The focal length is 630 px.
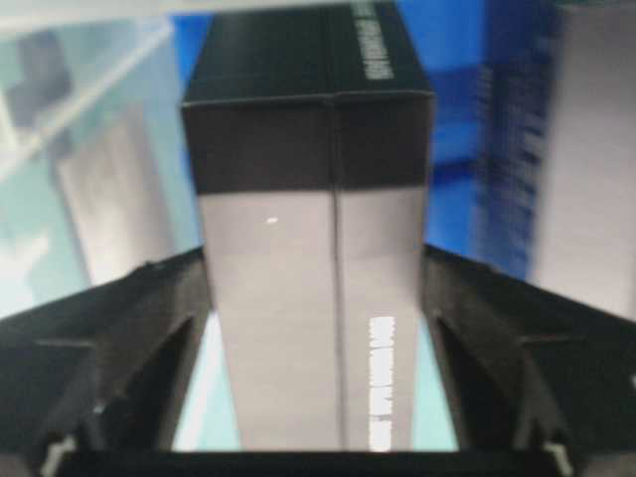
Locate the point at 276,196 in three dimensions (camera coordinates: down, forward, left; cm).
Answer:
(-0.8, 13.5, 0.7)

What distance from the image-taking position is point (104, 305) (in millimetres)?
114

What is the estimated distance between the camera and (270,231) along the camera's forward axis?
0.460 feet

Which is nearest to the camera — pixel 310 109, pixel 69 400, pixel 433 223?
pixel 69 400

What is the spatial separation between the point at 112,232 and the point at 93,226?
0.036 ft

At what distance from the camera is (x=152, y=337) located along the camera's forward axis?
12.1 centimetres

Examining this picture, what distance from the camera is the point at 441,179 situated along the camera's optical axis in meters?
0.266

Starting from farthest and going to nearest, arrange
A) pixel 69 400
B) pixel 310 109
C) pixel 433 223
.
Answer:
pixel 433 223
pixel 310 109
pixel 69 400

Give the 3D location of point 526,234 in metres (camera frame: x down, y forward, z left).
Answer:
(0.000, 0.195, -0.067)

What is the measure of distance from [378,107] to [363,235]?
0.031m

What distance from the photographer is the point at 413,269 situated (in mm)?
147

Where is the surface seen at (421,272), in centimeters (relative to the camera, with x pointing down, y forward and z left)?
(0.9, 14.8, -2.7)

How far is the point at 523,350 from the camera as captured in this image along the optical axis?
0.305 feet

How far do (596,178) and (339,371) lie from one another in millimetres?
87

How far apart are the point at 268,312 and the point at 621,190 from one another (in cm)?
10.1

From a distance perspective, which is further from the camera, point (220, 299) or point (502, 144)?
point (502, 144)

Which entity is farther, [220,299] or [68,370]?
[220,299]

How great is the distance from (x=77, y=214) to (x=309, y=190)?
2.29 inches

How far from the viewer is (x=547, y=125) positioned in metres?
0.170

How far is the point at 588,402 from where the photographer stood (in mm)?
87

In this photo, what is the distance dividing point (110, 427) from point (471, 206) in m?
0.190

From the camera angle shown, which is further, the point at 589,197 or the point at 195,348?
the point at 589,197

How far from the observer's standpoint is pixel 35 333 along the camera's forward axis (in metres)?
0.100
